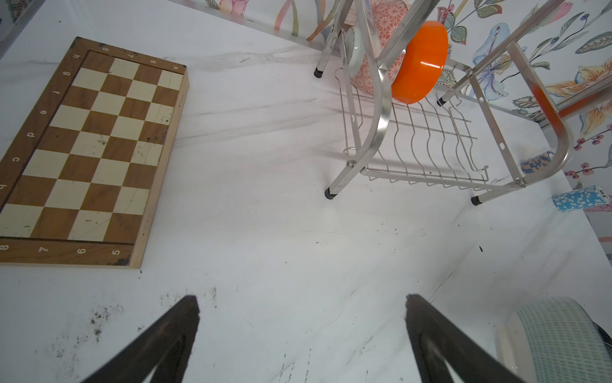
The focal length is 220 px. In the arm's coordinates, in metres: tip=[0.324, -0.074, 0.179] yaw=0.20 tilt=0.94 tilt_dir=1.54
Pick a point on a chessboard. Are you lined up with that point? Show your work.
Chessboard: pixel (83, 164)
Going straight down, the gripper lands at: (257, 300)
Offset right in the picture ≈ -0.183 m
Offset up in the picture ≈ 0.114 m
Picture right, in the arm's axes = (cos(yaw), sin(yaw)) = (cos(0.20), sin(0.20)) = (0.980, 0.199)
Picture up, in the arm's axes = (-sin(yaw), cos(yaw)) = (-0.199, 0.980)
Move = offset right × picture right + offset up × picture up = -0.183 × (0.980, 0.199) + 0.114 × (-0.199, 0.980) = (-0.202, 0.075) m
Target = tip + move = (0.324, -0.074) + (-0.202, 0.075) = (0.122, 0.001) m
Distance to move = √((-0.202)² + 0.075²) = 0.215 m
Lined up (within 0.02 m)? 0.215 ≥ 0.02, so no
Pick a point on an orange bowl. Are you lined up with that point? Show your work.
Orange bowl: pixel (421, 68)
Going straight down, the gripper lands at: (257, 300)
Offset right in the picture ≈ 0.189 m
Offset up in the picture ≈ 0.271 m
Picture right, in the arm's axes = (cos(yaw), sin(yaw)) = (cos(0.20), sin(0.20)) = (0.980, 0.199)
Picture up, in the arm's axes = (-sin(yaw), cos(yaw)) = (-0.199, 0.980)
Move = offset right × picture right + offset up × picture up = 0.189 × (0.980, 0.199) + 0.271 × (-0.199, 0.980) = (0.131, 0.303) m
Target = tip + move = (0.324, -0.074) + (0.131, 0.303) = (0.455, 0.229) m
Distance to move = √(0.131² + 0.303²) = 0.330 m
Lined up (within 0.02 m)? 0.330 ≥ 0.02, so no
